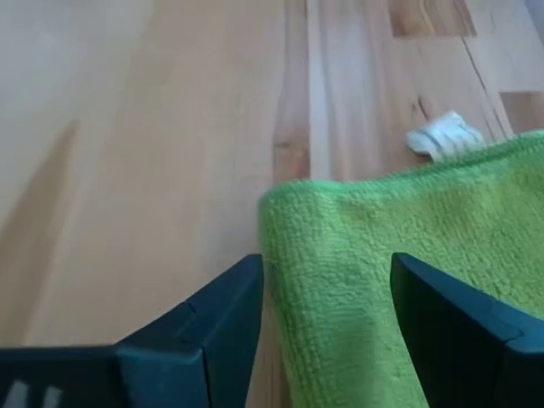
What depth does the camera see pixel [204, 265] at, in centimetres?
13.6 cm.
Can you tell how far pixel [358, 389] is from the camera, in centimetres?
10.4 cm.
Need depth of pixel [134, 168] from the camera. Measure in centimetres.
16.1 cm.
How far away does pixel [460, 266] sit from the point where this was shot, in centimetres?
12.2 cm.
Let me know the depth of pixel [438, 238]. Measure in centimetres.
12.7 cm.
